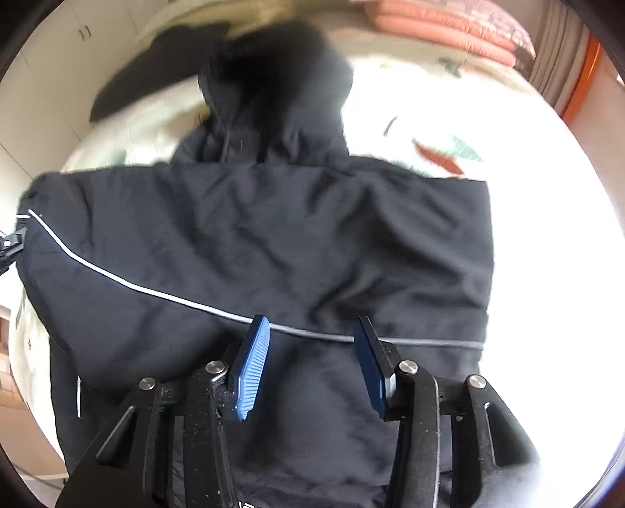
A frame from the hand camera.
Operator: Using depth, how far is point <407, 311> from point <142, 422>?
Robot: 17.3 cm
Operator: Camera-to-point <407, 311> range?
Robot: 16.8 cm
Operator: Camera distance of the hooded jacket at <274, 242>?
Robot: 19.4 cm
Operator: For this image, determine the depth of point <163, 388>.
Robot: 6.2 cm
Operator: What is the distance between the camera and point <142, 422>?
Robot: 4.3 cm
